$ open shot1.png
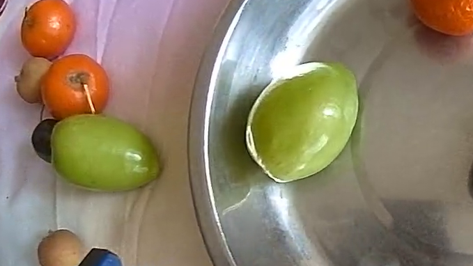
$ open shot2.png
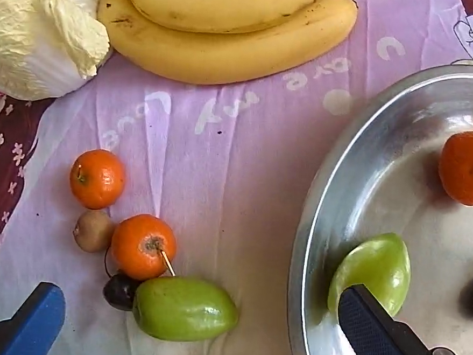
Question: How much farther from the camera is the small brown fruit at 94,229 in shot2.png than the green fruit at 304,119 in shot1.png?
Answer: 0.035 meters.

